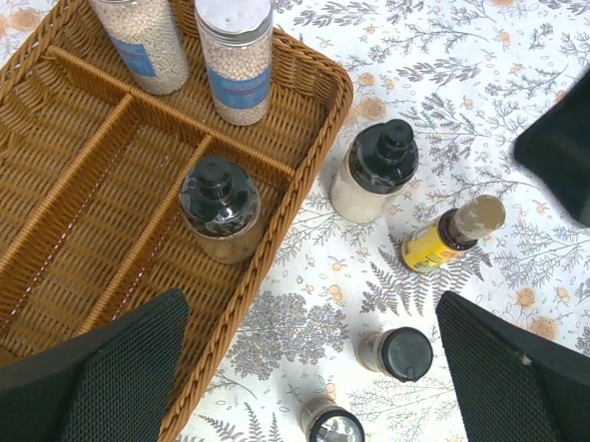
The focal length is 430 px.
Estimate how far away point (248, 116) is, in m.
0.435
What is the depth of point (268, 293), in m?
0.430
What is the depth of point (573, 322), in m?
0.467
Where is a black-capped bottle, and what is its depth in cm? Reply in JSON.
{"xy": [377, 169], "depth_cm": 35.2}
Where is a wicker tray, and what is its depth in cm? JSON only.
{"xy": [42, 238], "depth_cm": 37.6}
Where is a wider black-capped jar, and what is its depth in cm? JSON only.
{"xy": [219, 197], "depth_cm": 31.2}
